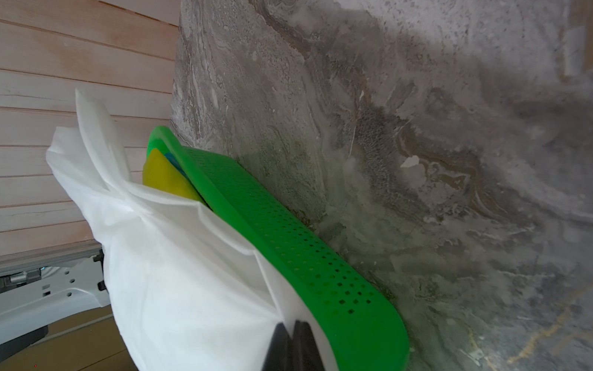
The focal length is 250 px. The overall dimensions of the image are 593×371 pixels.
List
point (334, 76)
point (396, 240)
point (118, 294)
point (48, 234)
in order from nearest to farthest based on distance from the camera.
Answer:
point (118, 294), point (396, 240), point (334, 76), point (48, 234)

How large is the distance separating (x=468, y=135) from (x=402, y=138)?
39 mm

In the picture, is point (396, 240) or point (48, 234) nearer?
point (396, 240)

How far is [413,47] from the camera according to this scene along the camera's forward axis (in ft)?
0.54

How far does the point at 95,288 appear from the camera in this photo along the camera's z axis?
0.35 meters

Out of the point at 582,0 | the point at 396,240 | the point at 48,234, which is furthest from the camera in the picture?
the point at 48,234

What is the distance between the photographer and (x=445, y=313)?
0.16 m

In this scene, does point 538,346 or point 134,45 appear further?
point 134,45

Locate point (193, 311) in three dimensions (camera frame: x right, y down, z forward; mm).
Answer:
(-49, 55, 116)

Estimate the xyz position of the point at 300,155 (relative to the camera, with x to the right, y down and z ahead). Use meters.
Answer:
(0.004, -0.028, 0.253)

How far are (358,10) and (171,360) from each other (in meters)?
0.24

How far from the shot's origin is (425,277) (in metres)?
0.17

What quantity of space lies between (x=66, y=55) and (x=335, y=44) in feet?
1.72

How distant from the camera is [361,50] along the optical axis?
192mm

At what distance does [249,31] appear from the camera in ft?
0.98

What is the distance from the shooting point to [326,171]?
229 millimetres

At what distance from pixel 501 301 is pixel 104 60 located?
26.17 inches

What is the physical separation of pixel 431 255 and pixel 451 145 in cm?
6.8

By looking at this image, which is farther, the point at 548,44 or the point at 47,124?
the point at 47,124

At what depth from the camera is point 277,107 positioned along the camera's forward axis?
0.897 feet

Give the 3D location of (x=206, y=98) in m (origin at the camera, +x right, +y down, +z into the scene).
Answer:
(-0.144, -0.130, 0.406)

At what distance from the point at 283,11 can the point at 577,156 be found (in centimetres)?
24.8

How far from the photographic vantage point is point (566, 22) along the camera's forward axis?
0.11 meters
